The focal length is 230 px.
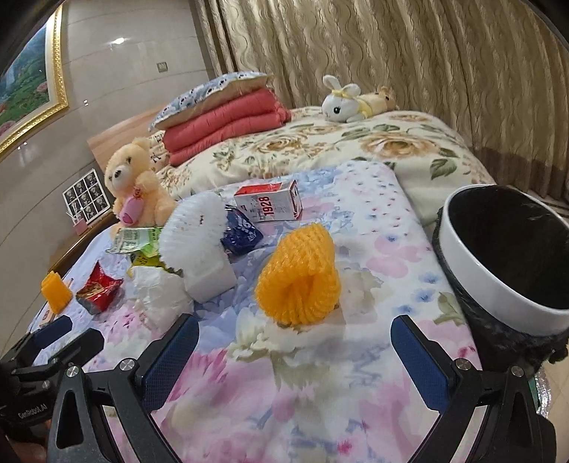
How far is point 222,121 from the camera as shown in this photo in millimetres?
872

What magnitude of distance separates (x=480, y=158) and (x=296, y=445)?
5.626 ft

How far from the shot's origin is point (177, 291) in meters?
0.201

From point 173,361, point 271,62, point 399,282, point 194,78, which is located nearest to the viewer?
point 173,361

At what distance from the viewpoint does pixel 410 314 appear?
14.5 cm

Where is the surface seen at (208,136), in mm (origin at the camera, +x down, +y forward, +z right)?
(-411, 897, -328)

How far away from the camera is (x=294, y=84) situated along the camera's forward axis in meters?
1.389

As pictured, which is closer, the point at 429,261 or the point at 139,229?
the point at 429,261

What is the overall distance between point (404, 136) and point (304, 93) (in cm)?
124.6

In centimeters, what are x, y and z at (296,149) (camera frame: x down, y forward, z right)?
(-21.8, 58.5, 3.2)

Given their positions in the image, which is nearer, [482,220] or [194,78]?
[482,220]

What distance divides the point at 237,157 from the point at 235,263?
0.492m

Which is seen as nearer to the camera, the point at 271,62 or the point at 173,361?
the point at 173,361

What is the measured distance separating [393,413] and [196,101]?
1099 mm

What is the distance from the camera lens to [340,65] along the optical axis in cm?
119.2

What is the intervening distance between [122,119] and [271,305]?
5.234 feet

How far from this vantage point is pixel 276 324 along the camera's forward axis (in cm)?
17.6

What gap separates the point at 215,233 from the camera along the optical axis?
0.715ft

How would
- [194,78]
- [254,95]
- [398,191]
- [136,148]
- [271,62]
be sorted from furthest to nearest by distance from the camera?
[194,78], [271,62], [254,95], [136,148], [398,191]

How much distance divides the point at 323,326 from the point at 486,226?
25.7 cm

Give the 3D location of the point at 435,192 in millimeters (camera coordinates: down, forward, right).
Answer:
(-81, 366, 286)

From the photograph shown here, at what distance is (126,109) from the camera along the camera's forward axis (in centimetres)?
108.4

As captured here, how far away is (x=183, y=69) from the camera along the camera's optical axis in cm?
138.4
